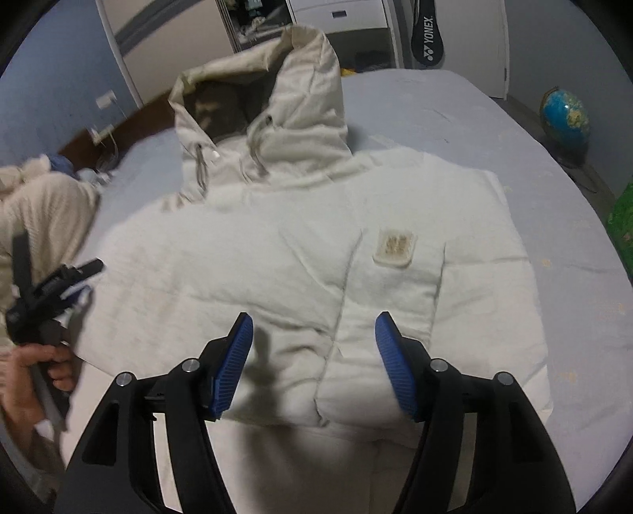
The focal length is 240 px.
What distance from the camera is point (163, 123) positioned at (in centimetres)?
89.6

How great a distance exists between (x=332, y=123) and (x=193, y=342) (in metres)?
0.27

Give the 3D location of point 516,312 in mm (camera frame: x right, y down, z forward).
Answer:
(114, 31, 100)

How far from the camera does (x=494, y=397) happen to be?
52 millimetres

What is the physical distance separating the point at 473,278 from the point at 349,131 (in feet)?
1.15

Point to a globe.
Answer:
(566, 119)

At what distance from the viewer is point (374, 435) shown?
0.10m

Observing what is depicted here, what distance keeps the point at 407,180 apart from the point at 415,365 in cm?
16.1

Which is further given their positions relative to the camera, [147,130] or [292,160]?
[147,130]

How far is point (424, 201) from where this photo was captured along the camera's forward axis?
0.17 m

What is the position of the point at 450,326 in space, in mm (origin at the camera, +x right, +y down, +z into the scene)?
(71, 36, 110)

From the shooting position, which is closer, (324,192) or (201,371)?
(201,371)

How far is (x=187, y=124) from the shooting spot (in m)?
0.29

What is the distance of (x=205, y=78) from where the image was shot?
0.27 metres

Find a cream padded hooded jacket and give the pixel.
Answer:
[285,245]

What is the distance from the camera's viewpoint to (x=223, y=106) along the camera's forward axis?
323 millimetres

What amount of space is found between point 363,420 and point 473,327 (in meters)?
0.07

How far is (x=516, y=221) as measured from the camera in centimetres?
19.2

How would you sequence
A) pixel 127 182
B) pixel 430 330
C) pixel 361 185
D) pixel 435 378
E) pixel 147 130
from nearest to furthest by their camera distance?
pixel 435 378 < pixel 430 330 < pixel 361 185 < pixel 127 182 < pixel 147 130
